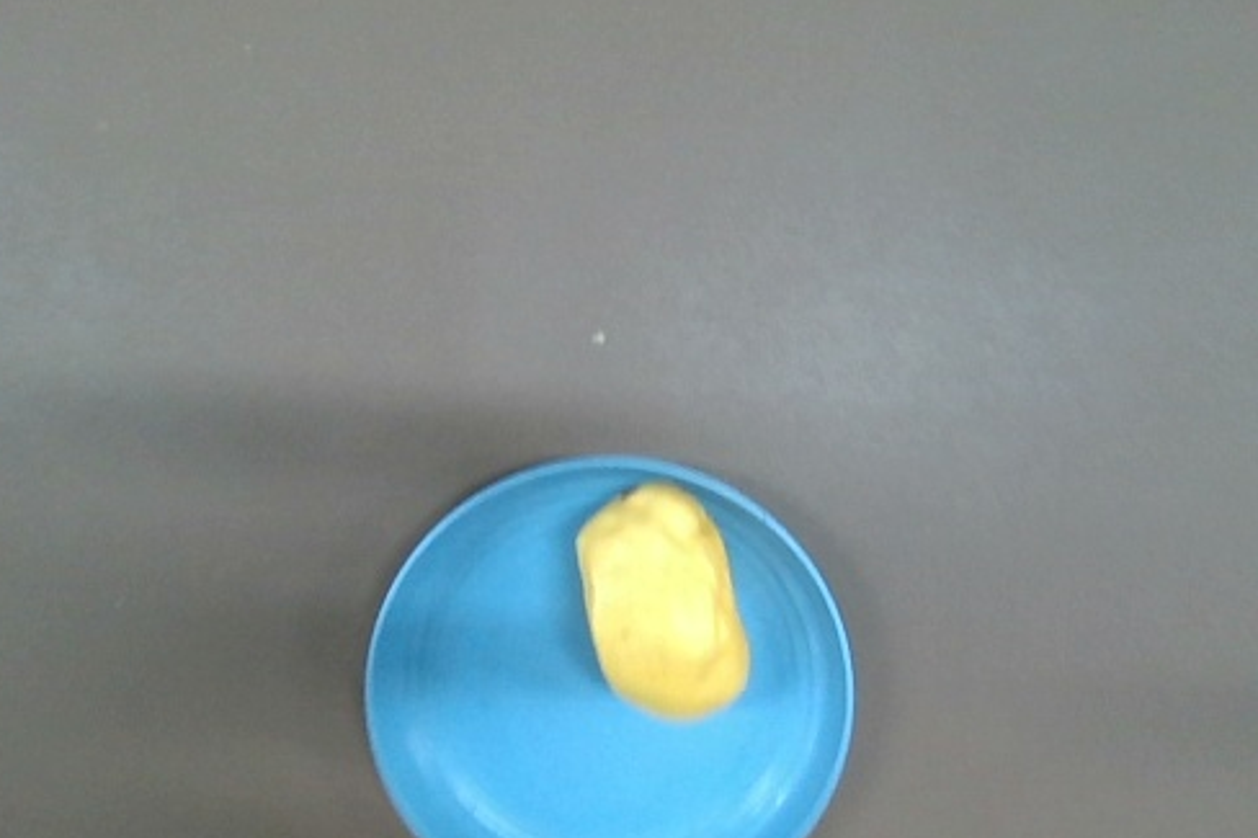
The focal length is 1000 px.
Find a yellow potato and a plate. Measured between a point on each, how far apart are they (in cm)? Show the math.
Yellow potato: at (671, 643), depth: about 37.0 cm
Plate: at (586, 810), depth: about 42.4 cm
Difference in the image plane: about 8.3 cm
Depth difference = 42.4 - 37.0 = 5.4 cm
Straight-line distance = sqrt(difference in the image plane^2 + depth difference^2) = sqrt(8.3^2 + 5.4^2) = 9.9 cm
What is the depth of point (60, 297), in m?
0.398
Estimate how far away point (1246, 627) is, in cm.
42.0
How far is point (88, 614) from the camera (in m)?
0.420
